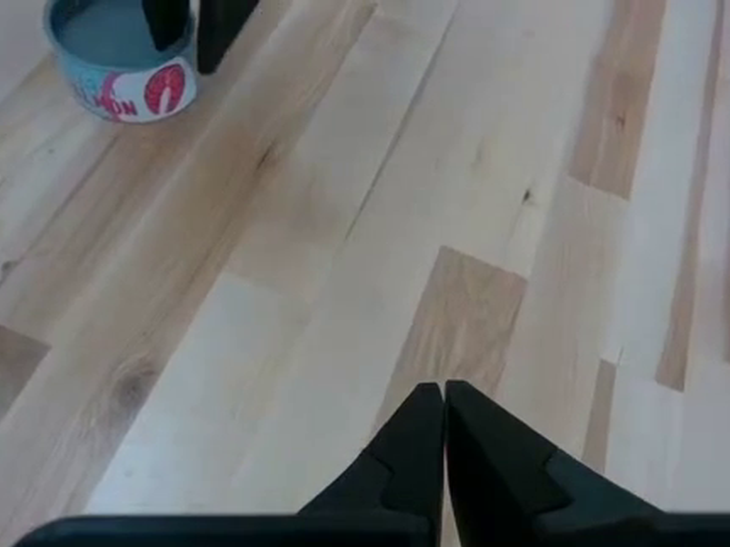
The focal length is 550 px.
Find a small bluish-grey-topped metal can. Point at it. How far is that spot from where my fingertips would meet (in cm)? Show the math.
Where the fingertips would meet: at (442, 406), depth ~ 11.0 cm
Small bluish-grey-topped metal can: at (132, 82), depth ~ 24.7 cm
Ahead = object depth - fingertip depth = 24.7 - 11.0 = 13.7 cm
Right of the fingertips ~ -12.7 cm
Down from the fingertips ~ -12.3 cm
Straight-line distance = sqrt(ahead**2 + right**2 + down**2) = sqrt(13.7**2 + (-12.7)**2 + (-12.3)**2) = 22.4 cm
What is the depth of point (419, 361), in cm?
24.9
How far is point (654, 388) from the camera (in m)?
0.264
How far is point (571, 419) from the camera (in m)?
0.251
